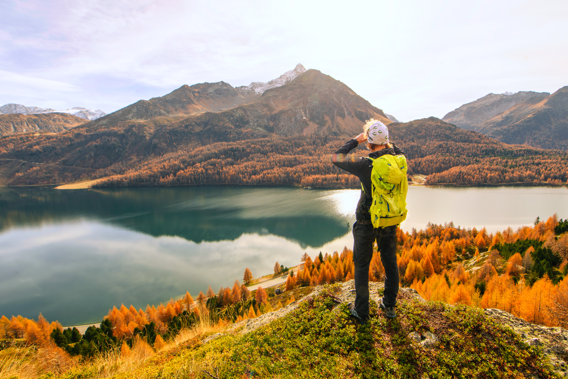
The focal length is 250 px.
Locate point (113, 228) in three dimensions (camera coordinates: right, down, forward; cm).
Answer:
(-4780, 1120, 7121)

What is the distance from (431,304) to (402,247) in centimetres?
4186

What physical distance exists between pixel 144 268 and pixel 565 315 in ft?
165

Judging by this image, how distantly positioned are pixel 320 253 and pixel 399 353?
3771cm

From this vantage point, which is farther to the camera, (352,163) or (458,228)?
(458,228)

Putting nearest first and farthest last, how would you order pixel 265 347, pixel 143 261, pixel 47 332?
pixel 265 347 → pixel 47 332 → pixel 143 261

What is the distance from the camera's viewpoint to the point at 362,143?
16.7ft

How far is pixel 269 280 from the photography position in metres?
39.0

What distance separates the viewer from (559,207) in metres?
64.2

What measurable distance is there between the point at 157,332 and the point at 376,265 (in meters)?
23.6

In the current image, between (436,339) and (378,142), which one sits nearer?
(436,339)

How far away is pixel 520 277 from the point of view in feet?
69.6

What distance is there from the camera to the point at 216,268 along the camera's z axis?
4351 cm

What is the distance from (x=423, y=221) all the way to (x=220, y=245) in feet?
163

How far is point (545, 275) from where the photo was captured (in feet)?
56.8

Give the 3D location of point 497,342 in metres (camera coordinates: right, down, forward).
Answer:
(3.26, 2.35, 3.53)

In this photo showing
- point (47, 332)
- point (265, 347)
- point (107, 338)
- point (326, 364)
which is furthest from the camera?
point (47, 332)

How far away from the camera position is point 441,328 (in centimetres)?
404

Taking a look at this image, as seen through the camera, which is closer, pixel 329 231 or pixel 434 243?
pixel 434 243

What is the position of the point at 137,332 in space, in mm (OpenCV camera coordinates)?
(-12650, 12498, 21507)

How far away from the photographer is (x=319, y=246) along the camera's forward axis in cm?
5295

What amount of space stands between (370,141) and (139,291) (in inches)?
1649

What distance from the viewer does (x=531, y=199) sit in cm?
7534
